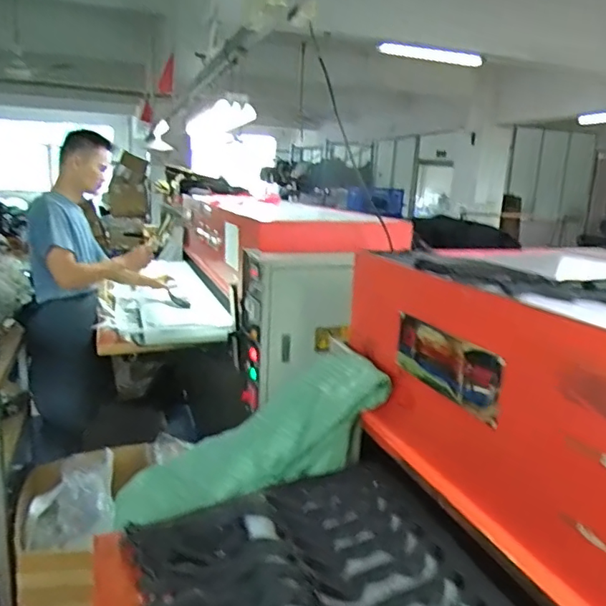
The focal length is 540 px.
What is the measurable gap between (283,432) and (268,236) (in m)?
0.860

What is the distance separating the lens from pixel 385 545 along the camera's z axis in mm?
840

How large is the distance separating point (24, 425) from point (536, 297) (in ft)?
5.961

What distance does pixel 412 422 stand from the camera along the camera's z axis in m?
0.970

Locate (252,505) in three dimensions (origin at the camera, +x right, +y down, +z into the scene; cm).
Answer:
(-8.4, 33.8, 90.6)

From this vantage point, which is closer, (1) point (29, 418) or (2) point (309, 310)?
(2) point (309, 310)

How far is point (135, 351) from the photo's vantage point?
1815 millimetres

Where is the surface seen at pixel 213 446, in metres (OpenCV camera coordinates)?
(-0.195, 0.311, 1.173)

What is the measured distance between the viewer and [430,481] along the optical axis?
0.893 metres

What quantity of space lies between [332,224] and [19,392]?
3.981 feet

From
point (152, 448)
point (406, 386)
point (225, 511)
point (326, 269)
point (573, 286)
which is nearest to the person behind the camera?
point (573, 286)

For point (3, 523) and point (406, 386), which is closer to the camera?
point (406, 386)

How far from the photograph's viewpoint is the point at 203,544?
0.867 meters

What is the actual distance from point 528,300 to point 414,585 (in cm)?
43.1

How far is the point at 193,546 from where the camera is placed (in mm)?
863

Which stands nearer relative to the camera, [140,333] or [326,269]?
[326,269]

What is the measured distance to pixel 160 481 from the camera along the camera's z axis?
1149 millimetres

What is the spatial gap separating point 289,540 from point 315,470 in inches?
8.63

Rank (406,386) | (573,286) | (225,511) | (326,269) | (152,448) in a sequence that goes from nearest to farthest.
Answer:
1. (573,286)
2. (225,511)
3. (406,386)
4. (326,269)
5. (152,448)

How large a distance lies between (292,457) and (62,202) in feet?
4.346

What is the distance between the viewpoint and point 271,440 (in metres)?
1.033

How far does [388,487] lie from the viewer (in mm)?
975

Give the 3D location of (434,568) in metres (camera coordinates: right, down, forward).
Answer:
(0.192, 0.388, 0.792)
